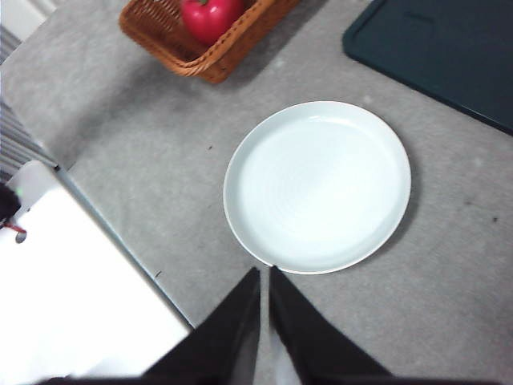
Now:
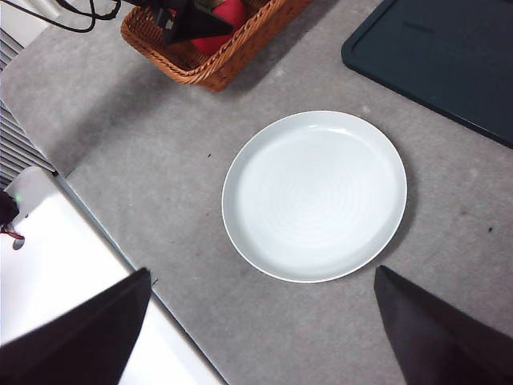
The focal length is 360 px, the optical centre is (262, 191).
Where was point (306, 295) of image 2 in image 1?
[309, 287]
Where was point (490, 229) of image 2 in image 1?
[494, 219]
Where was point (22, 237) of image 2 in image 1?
[25, 231]
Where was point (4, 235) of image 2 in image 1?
[6, 228]
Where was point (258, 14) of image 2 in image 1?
[257, 4]
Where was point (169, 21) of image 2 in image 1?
moved
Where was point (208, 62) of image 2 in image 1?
[208, 54]
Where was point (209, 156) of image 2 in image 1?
[210, 148]
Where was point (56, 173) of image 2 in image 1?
[58, 168]
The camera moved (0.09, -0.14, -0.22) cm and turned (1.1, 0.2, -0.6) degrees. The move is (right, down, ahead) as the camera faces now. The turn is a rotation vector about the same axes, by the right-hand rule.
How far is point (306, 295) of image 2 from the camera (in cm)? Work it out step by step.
Same point in image 1: (309, 287)
Lens distortion: small
Corrected for the turn = (309, 287) rotated by (-1.1, -0.2, 0.6) degrees = (307, 295)
Parallax in x = 307 − 306 = 1 px, too small to triangulate
Estimated depth ≈ 34.0 cm
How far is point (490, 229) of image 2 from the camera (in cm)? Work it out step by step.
Same point in image 1: (494, 219)
Lens distortion: small
Corrected for the turn = (494, 219) rotated by (-1.1, -0.2, 0.6) degrees = (492, 228)
Parallax in x = 492 − 490 = 2 px, too small to triangulate
Estimated depth ≈ 31.2 cm
